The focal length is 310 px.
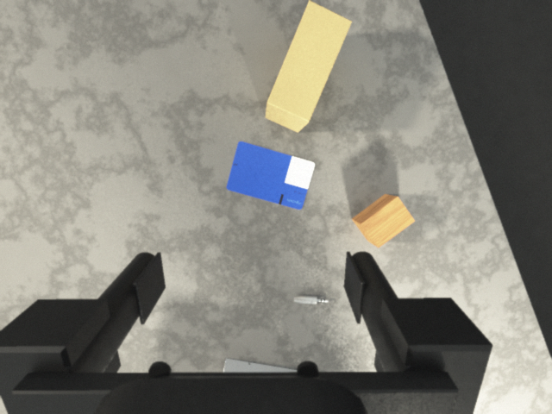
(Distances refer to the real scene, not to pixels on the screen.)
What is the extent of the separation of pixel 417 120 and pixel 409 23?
100mm

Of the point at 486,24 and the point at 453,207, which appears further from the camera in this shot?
the point at 486,24

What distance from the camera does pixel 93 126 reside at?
0.317m

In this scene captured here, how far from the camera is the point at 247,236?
1.115 feet

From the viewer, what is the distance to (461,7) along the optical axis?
100.1 centimetres

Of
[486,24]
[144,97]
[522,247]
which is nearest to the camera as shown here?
[144,97]

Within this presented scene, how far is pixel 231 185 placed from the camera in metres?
0.331

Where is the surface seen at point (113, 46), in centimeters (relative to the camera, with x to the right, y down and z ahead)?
(-16.4, -16.2, 30.9)

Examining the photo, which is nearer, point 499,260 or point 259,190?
point 259,190

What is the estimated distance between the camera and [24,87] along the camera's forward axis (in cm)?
30.9

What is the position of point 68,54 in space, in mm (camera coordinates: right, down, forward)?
(-208, -153, 308)

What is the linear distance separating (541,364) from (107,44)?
0.618 metres

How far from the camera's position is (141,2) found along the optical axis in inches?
12.02

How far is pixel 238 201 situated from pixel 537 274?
1.310m

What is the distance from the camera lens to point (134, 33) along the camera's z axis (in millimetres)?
309

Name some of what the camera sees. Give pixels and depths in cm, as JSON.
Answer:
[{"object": "block", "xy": [383, 220], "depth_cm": 31.2}, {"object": "box", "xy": [306, 66], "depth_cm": 24.9}, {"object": "plug", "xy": [308, 299], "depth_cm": 34.4}, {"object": "card", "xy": [270, 175], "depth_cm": 33.2}]

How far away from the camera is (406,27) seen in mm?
322

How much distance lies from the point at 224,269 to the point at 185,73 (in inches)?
8.36
